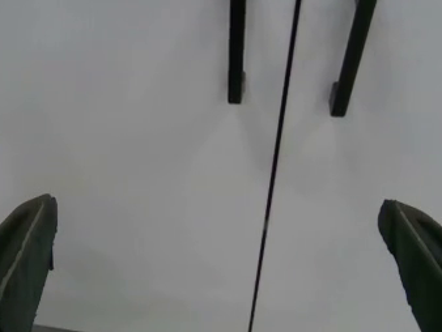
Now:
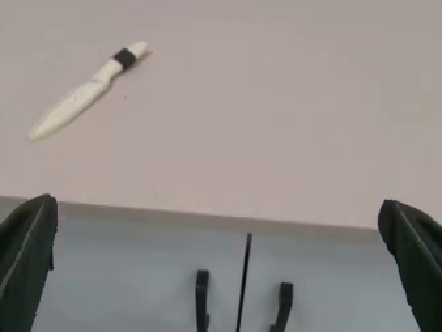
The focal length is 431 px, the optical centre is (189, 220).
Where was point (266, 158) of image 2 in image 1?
out of view
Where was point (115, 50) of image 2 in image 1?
out of view
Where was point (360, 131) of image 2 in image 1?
out of view
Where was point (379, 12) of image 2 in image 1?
out of view
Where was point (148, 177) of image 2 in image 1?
out of view
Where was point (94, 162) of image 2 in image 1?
out of view
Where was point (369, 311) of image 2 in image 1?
out of view
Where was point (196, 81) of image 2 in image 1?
out of view
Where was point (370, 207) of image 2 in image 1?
out of view
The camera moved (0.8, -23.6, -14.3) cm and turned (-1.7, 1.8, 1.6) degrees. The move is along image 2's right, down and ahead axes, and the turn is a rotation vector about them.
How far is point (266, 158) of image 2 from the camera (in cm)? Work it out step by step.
Same point in image 1: out of view, so can't triangulate
Estimated depth: about 39.1 cm
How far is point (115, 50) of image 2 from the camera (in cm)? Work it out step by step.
Same point in image 1: out of view, so can't triangulate
Estimated depth: about 53.8 cm
